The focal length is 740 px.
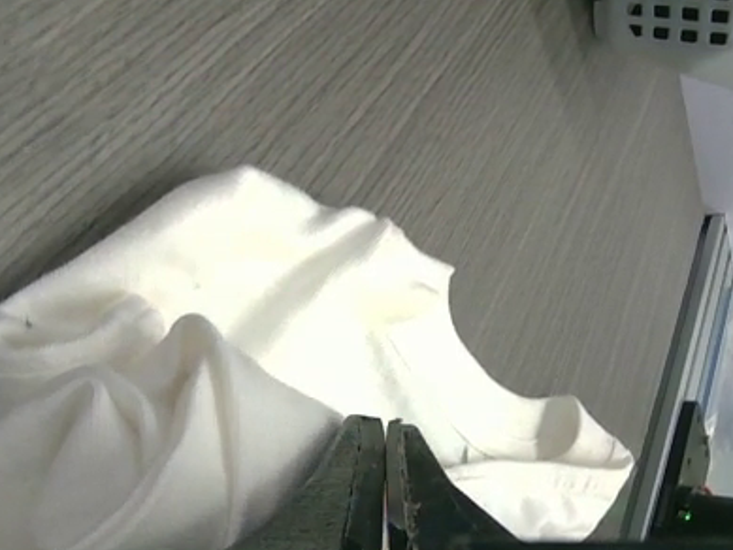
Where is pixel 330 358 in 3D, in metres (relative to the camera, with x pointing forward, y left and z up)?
(0.190, 0.009, -0.022)

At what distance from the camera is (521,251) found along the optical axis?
1.021 feet

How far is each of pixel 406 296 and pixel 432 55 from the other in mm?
95

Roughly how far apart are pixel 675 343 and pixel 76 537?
0.51 m

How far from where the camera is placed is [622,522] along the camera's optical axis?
0.42m

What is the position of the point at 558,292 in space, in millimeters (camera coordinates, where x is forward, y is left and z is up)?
(343, -90, -9)

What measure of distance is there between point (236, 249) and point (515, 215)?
0.538ft

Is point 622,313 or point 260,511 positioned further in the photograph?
point 622,313

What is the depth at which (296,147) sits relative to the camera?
0.655 ft

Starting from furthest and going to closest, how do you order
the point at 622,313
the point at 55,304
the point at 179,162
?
the point at 622,313
the point at 179,162
the point at 55,304

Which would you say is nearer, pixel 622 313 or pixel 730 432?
pixel 622 313

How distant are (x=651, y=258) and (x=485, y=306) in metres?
0.24

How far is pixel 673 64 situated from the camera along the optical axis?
0.37m

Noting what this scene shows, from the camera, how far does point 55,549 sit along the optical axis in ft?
0.36

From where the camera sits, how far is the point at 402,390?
0.21 metres

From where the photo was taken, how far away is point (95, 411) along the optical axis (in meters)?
0.12

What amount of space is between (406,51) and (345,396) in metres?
0.12

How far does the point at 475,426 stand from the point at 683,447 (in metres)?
0.31

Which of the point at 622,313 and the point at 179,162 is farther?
the point at 622,313

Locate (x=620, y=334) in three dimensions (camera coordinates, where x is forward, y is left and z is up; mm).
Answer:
(419, -147, -34)

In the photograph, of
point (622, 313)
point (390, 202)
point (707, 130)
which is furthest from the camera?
point (707, 130)

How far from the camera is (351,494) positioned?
0.319 feet

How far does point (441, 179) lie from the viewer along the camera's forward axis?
261mm
